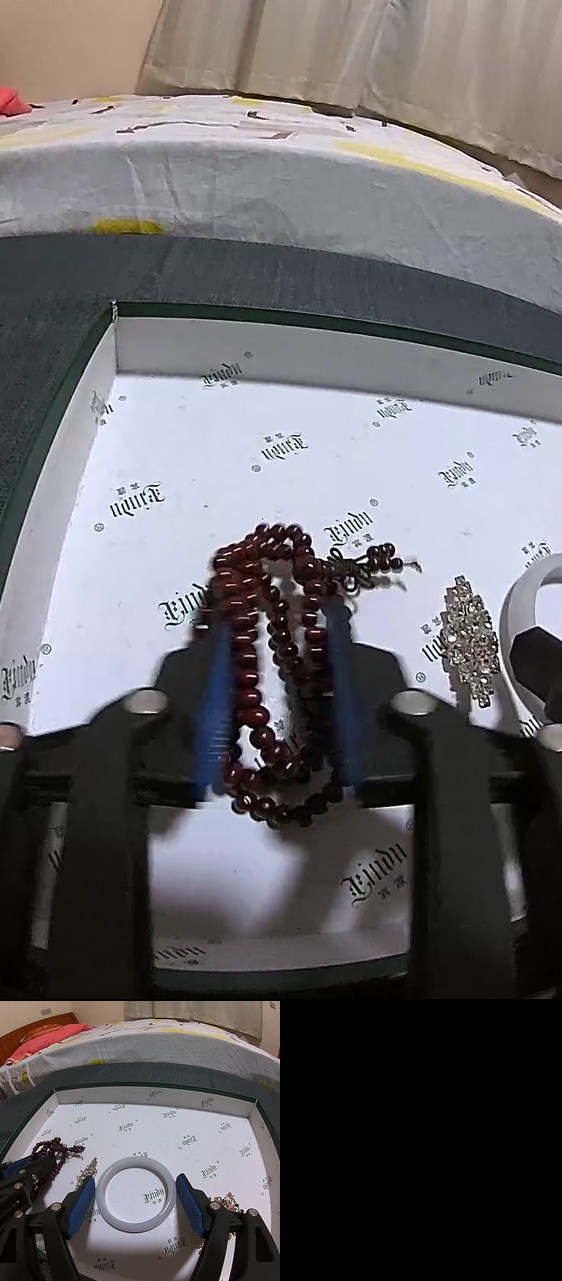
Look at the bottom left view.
Is the spot at x=65, y=1165 located more distant from the camera compared to the spot at x=120, y=1089? Return JSON.
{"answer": false}
How far does the spot at x=169, y=1187 lie from the point of view of this shot in millimeters? Return JSON.
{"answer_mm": 116}
is the camera less than 51 mm away from the spot at x=243, y=1210
Return JSON.
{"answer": false}
Which is closer to the camera if you compare the spot at x=69, y=1236 and the spot at x=72, y=1128? Return JSON.
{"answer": "spot at x=69, y=1236"}
